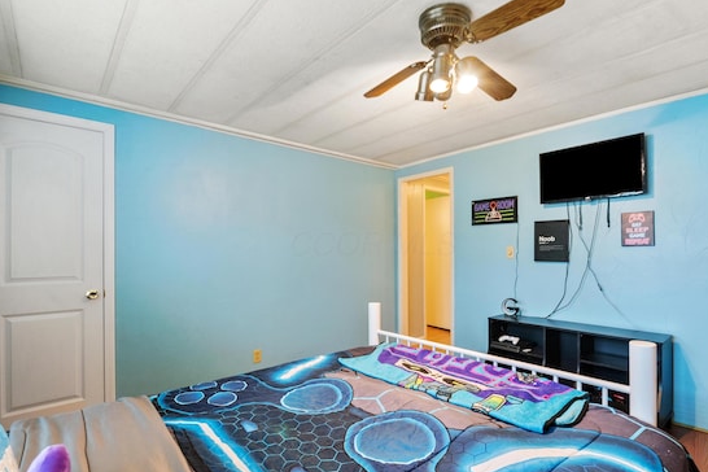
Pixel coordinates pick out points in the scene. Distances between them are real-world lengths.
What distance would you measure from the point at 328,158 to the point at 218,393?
268 centimetres

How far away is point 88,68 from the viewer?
219cm

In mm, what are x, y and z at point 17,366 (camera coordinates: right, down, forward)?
(-2076, 810, 2385)

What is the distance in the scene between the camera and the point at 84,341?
2.57 metres

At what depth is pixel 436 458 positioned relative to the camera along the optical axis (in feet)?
3.60

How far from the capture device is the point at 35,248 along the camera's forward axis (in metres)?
2.44

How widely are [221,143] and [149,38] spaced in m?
1.30

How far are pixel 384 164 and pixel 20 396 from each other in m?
3.59

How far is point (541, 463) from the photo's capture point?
103 cm

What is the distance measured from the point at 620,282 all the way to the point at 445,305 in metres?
2.86

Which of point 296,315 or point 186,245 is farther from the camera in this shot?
point 296,315

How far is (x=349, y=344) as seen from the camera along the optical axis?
12.8 feet

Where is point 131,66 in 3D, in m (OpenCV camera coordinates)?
(-1.24, -0.95, 2.16)

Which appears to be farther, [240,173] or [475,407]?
[240,173]

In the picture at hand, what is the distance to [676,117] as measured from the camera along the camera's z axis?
2445mm

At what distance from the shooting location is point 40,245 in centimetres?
246

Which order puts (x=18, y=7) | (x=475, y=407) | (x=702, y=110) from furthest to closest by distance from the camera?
1. (x=702, y=110)
2. (x=18, y=7)
3. (x=475, y=407)

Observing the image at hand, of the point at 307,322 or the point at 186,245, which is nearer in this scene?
the point at 186,245

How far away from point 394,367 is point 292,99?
185 centimetres

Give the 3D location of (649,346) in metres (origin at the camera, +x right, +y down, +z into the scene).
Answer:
(1.10, 0.41, 1.31)

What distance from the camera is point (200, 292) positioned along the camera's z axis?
3018 millimetres

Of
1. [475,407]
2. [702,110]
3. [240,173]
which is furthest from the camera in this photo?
[240,173]

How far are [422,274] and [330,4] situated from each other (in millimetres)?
3652
